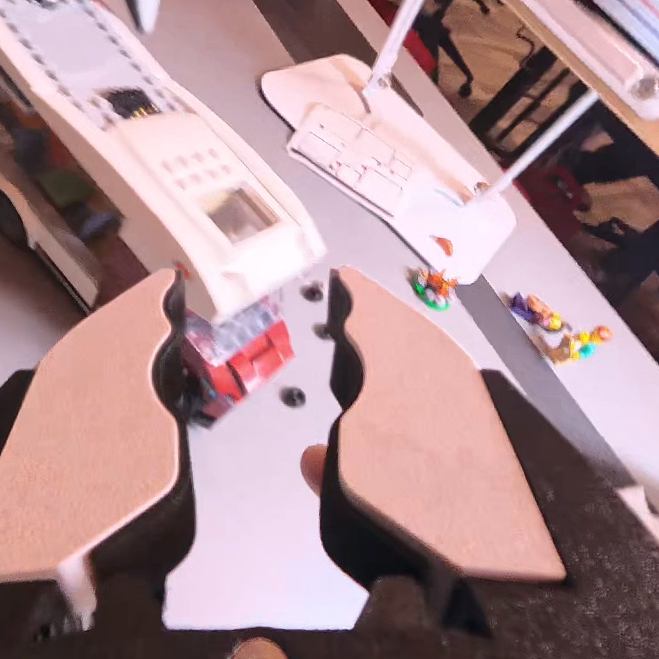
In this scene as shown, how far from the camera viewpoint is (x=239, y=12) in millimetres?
438

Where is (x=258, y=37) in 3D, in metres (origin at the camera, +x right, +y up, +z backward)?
(-0.065, 0.253, -0.433)

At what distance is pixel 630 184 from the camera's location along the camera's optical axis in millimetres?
3260

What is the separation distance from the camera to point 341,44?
508mm

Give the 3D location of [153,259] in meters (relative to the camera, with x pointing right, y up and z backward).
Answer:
(-0.061, 0.024, -0.170)

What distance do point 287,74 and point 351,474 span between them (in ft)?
1.36

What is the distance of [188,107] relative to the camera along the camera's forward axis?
19.7cm

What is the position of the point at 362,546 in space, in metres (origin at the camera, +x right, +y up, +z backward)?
(0.003, -0.029, -0.073)

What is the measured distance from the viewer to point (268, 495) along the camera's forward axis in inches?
9.05

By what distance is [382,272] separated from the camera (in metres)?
0.36

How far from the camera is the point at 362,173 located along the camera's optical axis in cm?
39.4

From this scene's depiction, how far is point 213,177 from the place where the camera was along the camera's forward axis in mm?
179

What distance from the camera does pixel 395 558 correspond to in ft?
0.23
